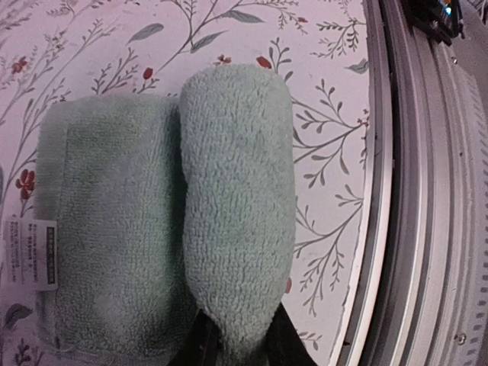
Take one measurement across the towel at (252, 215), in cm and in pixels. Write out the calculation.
Physical span ≈ 3.7 cm
Edges: (184, 217), (294, 214)
Span in pixels = √((294 − 184)² + (217 − 214)²) = 110 px
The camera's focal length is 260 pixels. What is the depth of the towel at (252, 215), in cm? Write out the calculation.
Depth = focal length × physical span ÷ span in pixels = 260 × 3.7 ÷ 110 = 8.7 cm
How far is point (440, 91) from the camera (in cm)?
18.7
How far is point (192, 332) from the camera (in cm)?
6.9
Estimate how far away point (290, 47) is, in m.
0.158
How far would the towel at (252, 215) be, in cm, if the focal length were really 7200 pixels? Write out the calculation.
Depth = focal length × physical span ÷ span in pixels = 7200 × 3.7 ÷ 110 = 242.2 cm
